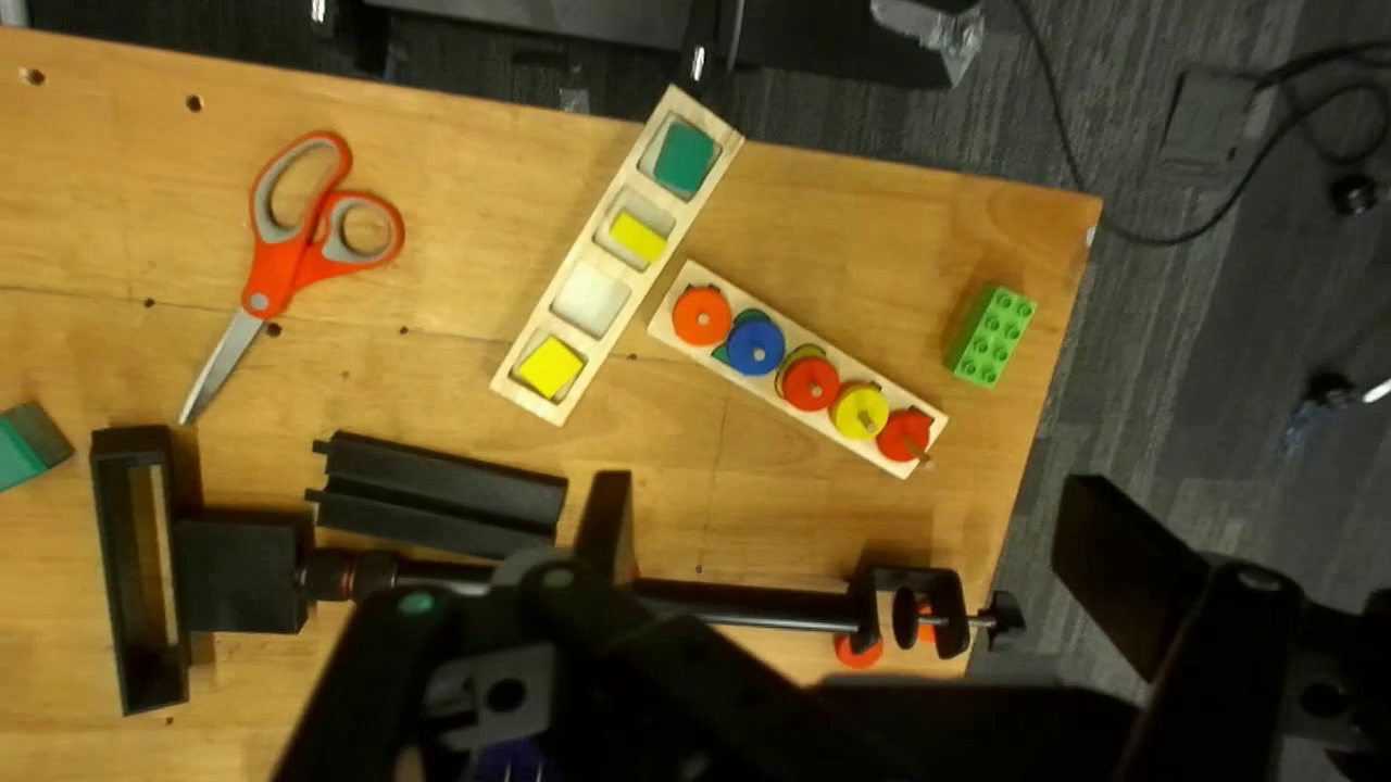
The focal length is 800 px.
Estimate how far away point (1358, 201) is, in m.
1.389
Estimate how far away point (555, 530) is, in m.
0.546
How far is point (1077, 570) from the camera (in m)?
0.151
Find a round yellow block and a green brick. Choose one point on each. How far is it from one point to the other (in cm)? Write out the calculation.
Round yellow block: at (862, 405), depth ≈ 52.5 cm
Green brick: at (1002, 311), depth ≈ 52.0 cm
Offset across the image ≈ 10.9 cm
Depth offset = 52.5 − 52.0 = 0.5 cm
Total distance = √(offset across the image² + depth offset²) = √(10.9² + 0.5²) = 10.9 cm
